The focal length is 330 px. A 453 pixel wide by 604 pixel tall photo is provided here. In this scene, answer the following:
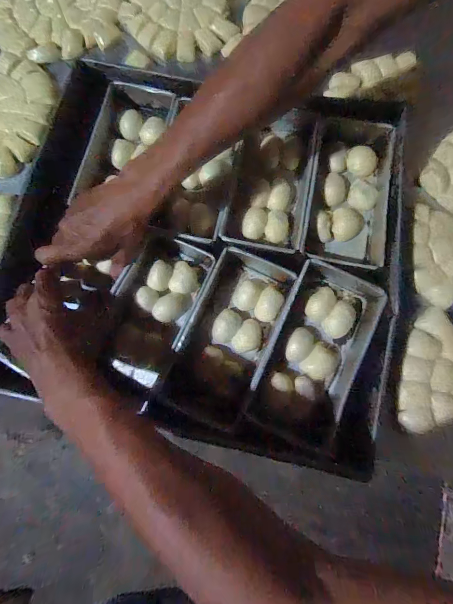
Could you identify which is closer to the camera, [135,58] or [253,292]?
[253,292]

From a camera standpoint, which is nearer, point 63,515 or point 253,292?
point 253,292

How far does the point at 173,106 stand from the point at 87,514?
1505mm

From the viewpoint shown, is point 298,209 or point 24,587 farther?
point 24,587

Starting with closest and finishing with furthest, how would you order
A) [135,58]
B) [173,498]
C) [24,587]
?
[173,498] < [135,58] < [24,587]

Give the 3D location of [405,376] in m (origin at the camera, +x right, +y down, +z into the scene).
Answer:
(0.215, 0.085, 0.410)

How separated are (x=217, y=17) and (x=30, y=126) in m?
0.336

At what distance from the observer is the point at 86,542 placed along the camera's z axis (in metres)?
1.340

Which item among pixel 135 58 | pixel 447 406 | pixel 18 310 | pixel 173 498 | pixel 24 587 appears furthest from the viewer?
pixel 24 587

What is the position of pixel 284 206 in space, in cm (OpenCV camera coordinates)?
(8.0, -13.3, 43.2)

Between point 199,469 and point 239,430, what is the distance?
0.346 ft

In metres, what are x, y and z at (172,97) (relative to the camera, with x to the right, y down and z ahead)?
(-0.074, -0.283, 0.415)

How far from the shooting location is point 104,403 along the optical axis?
0.953 feet

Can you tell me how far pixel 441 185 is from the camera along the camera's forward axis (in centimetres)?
42.7

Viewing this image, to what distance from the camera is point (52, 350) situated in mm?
321

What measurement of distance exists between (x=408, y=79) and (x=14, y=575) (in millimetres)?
1811

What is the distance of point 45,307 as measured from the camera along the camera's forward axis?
1.095 ft

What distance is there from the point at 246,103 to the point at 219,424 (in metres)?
0.332

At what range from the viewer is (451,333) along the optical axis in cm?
41.8

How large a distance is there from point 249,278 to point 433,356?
9.49 inches

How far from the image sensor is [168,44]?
0.460m

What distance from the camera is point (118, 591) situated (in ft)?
4.127

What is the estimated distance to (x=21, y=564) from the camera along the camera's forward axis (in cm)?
127.5
